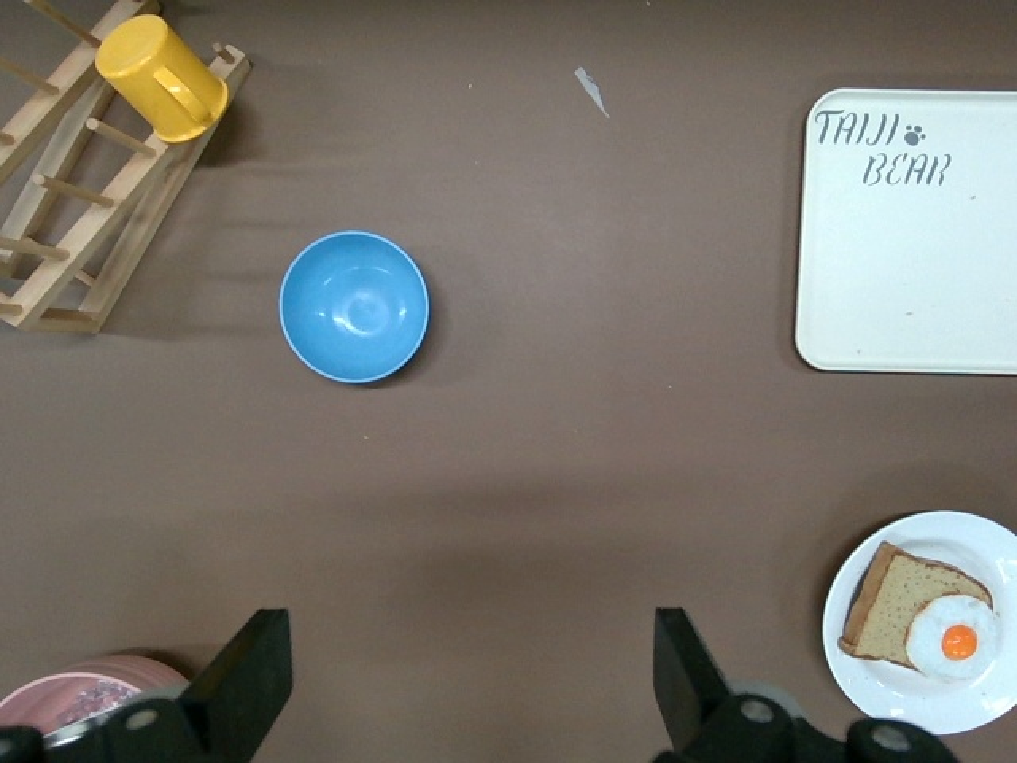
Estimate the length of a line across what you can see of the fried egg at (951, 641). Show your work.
Real span ≈ 8.1 cm
Opposite edges: (951, 595), (951, 679)
Apparent span = 679 - 595 = 84 px
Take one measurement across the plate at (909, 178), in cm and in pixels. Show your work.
Real span ≈ 26.6 cm
Opposite edges: (905, 91), (905, 371)
Apparent span = 371 - 91 = 280 px
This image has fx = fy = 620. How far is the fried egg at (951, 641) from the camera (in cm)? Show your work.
Distance from the camera = focal length · real span / apparent span = 620 · 8.1 / 84 = 59.8 cm
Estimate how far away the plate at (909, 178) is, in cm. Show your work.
Distance from the camera = focal length · real span / apparent span = 620 · 26.6 / 280 = 58.9 cm
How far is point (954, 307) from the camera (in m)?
0.59
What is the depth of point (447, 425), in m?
0.60
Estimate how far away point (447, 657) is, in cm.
62.1
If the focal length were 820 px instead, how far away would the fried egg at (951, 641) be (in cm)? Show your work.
Distance from the camera = focal length · real span / apparent span = 820 · 8.1 / 84 = 79.1 cm
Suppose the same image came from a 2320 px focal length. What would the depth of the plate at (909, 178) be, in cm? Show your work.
Distance from the camera = focal length · real span / apparent span = 2320 · 26.6 / 280 = 220.4 cm
